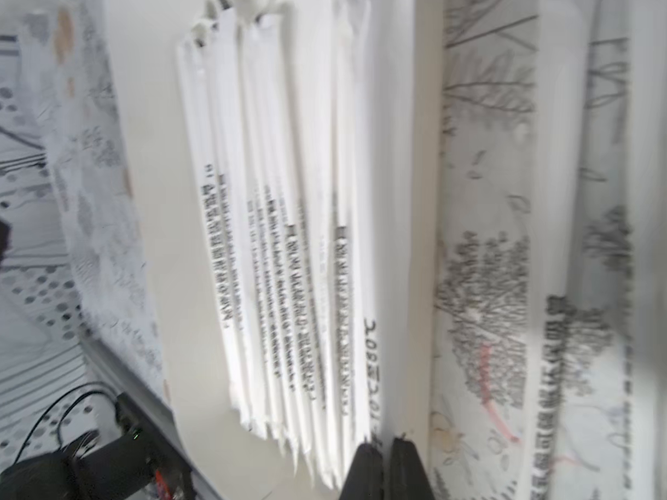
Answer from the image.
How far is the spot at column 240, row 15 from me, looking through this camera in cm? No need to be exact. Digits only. 18
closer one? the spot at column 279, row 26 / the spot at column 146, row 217 spot at column 279, row 26
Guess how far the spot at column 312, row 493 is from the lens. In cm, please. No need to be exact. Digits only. 22
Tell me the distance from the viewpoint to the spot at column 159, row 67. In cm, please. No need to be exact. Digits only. 22
